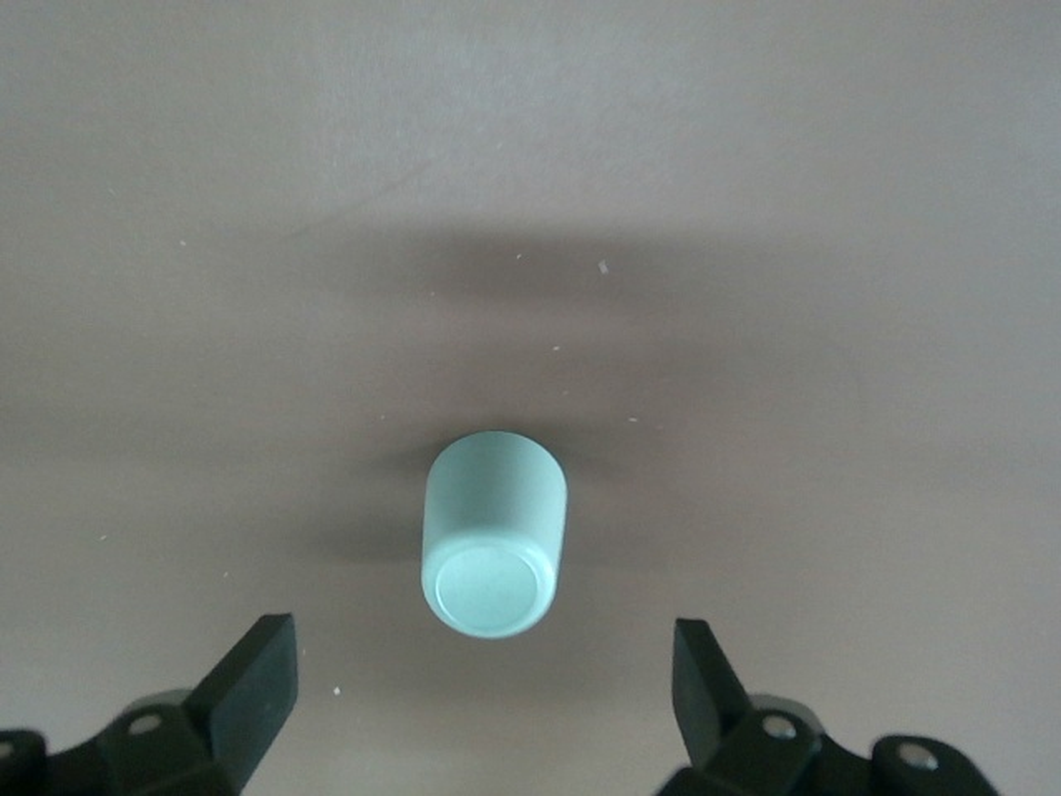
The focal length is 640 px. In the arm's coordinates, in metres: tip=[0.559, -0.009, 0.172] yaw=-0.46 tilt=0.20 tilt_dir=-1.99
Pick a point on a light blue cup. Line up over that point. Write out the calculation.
Light blue cup: at (494, 506)
Where the gripper would land: (507, 411)
Offset right in the picture: about -0.005 m
Offset up in the picture: about -0.025 m
Picture right, in the arm's axes = (cos(yaw), sin(yaw)) = (cos(-0.46), sin(-0.46)) = (0.896, -0.444)
Picture up, in the arm's axes = (-sin(yaw), cos(yaw)) = (0.444, 0.896)
Move = offset right * picture right + offset up * picture up = -0.005 * (0.896, -0.444) + (-0.025) * (0.444, 0.896) = (-0.016, -0.020) m
Goal = tip + move = (0.559, -0.009) + (-0.016, -0.020) = (0.543, -0.029) m
Distance to move = sqrt((-0.016)^2 + (-0.020)^2) = 0.026 m
Already lined up (within 0.02 m)? 0.026 >= 0.02, so no
